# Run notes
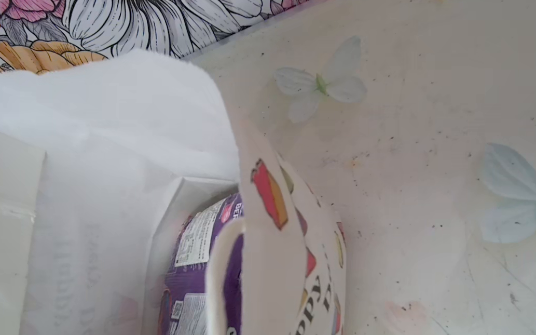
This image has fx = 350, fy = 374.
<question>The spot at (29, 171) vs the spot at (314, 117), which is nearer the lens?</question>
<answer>spot at (29, 171)</answer>
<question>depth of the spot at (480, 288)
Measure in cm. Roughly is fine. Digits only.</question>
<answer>28</answer>
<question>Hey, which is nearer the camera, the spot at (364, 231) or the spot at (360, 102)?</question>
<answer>spot at (364, 231)</answer>
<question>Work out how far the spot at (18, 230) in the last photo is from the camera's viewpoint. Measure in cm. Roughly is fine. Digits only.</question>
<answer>20</answer>
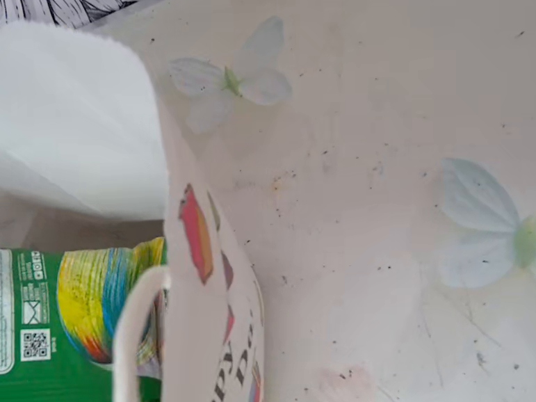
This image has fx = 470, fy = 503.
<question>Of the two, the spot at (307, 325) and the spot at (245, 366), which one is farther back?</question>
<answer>spot at (307, 325)</answer>
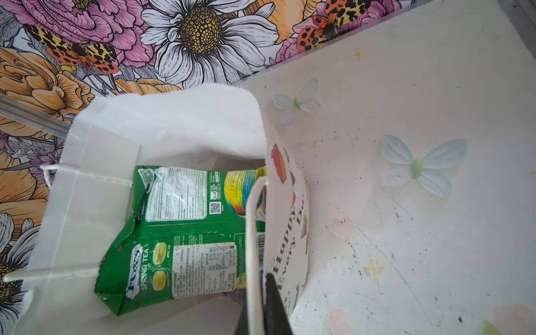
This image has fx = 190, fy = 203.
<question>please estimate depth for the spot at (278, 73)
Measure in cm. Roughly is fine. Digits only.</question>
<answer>45</answer>
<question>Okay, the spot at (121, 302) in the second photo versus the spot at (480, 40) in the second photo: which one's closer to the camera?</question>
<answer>spot at (121, 302) in the second photo</answer>
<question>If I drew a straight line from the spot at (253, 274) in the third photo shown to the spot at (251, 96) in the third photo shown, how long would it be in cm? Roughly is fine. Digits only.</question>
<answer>10</answer>
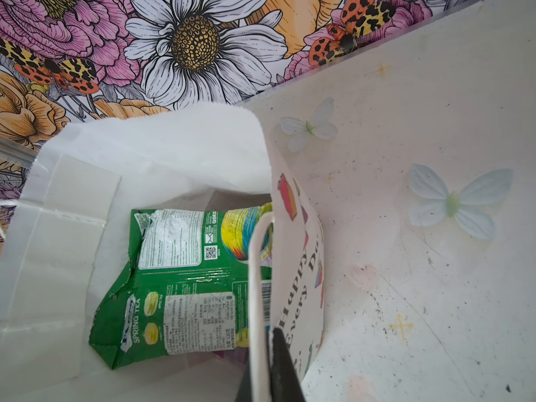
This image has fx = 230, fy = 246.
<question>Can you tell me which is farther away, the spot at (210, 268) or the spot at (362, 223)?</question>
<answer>spot at (362, 223)</answer>
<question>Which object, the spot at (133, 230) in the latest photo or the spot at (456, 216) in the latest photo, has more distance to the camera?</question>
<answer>spot at (456, 216) in the latest photo</answer>
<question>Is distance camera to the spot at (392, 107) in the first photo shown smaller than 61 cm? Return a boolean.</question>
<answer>true</answer>
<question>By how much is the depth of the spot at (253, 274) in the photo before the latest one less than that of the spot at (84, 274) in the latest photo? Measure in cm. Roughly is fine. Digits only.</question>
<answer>10</answer>
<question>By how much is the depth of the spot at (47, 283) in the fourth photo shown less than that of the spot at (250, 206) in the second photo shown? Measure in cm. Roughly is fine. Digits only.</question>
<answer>21</answer>
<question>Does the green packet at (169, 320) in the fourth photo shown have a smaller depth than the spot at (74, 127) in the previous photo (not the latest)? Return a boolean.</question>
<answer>false</answer>
